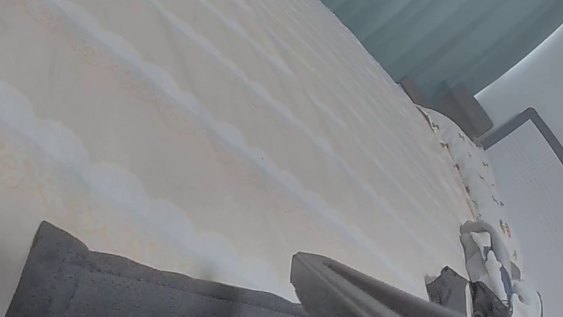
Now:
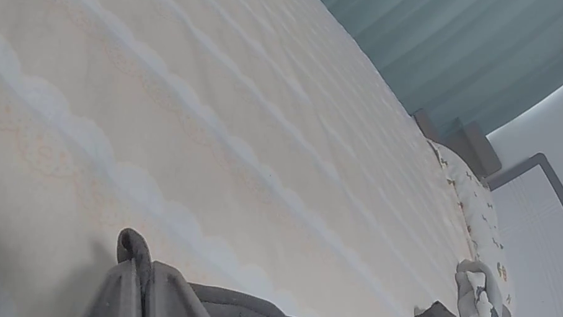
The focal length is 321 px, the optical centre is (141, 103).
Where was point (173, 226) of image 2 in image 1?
[161, 226]
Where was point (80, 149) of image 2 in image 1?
[49, 153]
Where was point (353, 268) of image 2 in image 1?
[359, 245]
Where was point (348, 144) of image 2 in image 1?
[339, 118]
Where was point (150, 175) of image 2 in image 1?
[130, 173]
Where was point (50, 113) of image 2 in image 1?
[12, 117]
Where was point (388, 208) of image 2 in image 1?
[386, 178]
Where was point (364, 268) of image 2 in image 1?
[370, 243]
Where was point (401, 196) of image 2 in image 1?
[398, 165]
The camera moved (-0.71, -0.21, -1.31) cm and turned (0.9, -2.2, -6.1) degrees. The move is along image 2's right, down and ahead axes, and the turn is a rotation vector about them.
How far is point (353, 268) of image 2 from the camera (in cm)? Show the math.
Same point in image 1: (359, 245)
Lens distortion: too large to triangulate
Depth ≈ 21.6 cm
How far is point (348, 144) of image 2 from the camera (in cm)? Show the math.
Same point in image 1: (339, 118)
Lens distortion: too large to triangulate
Depth ≈ 34.9 cm
